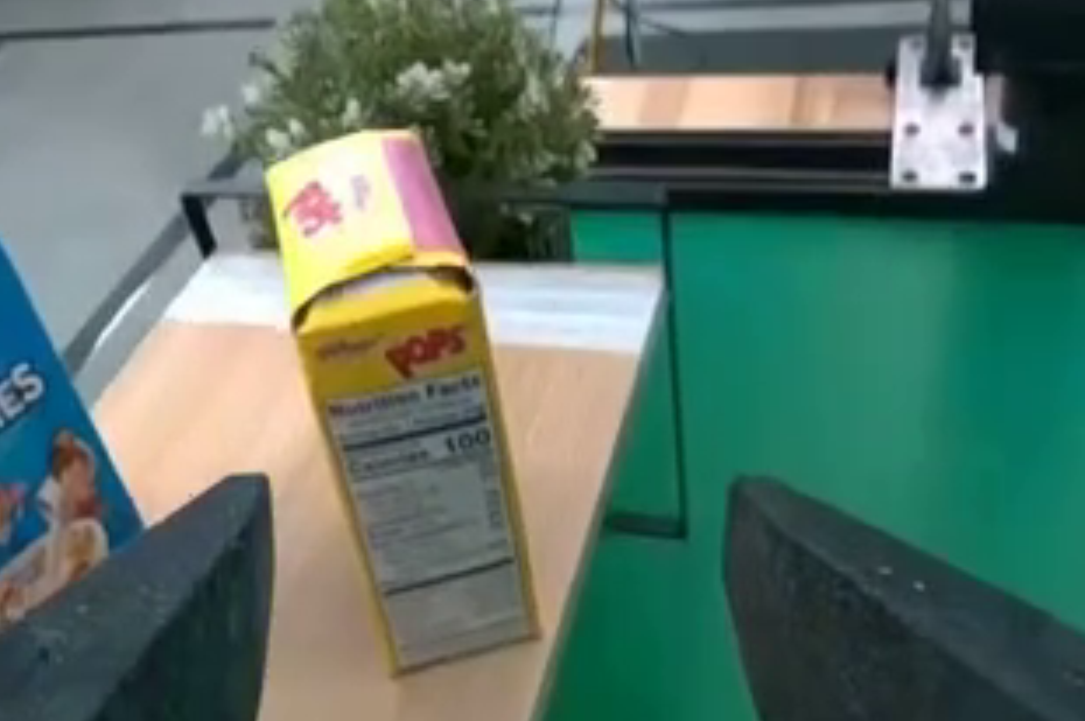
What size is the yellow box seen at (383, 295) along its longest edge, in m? Looks like 0.136 meters.
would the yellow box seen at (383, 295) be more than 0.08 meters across no
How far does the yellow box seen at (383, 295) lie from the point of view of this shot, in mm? It's about 235 millimeters away.
